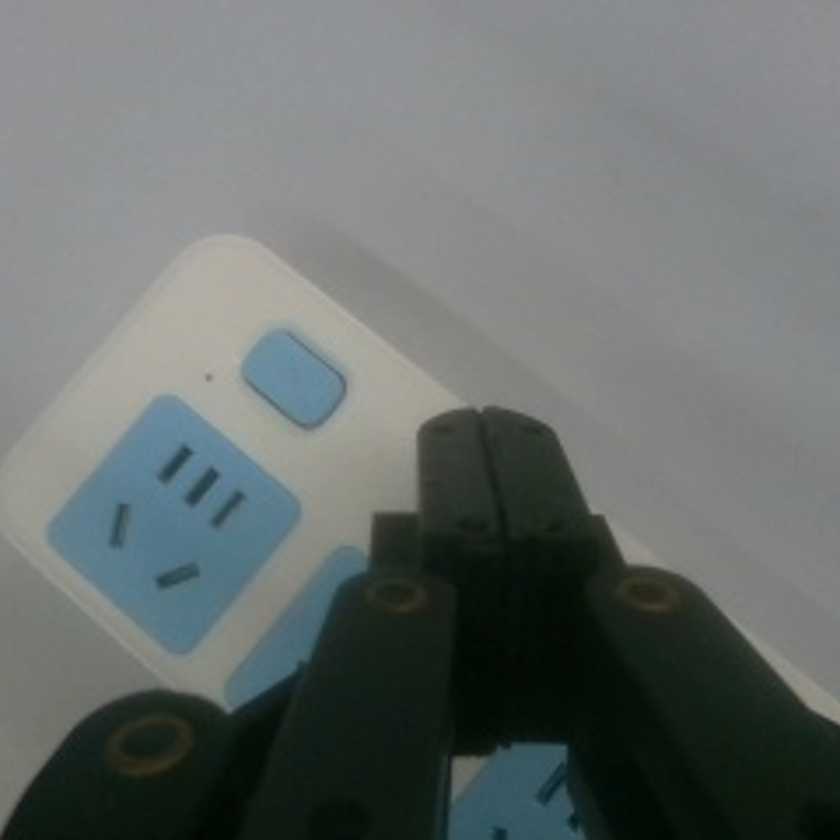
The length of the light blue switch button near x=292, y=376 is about eighteen millimetres.
